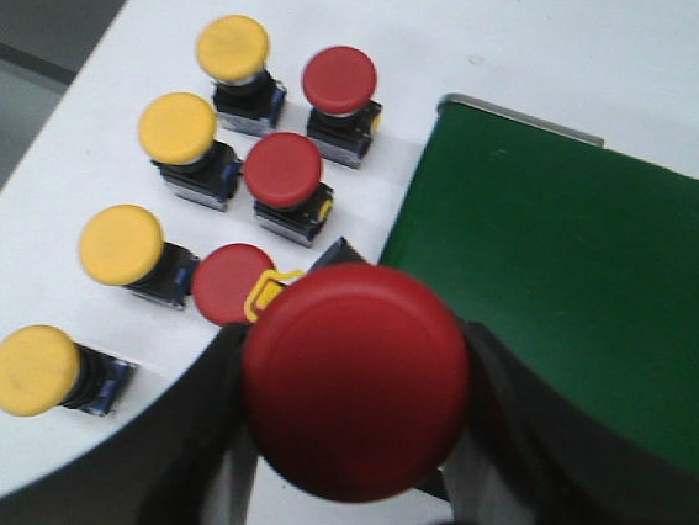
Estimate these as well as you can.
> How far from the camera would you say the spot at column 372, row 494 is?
0.102 metres
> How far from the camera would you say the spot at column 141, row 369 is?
0.337 metres
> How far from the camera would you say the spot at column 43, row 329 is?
0.270 metres
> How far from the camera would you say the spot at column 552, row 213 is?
0.280 metres
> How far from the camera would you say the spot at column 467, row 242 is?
0.278 metres
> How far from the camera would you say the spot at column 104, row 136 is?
0.373 metres
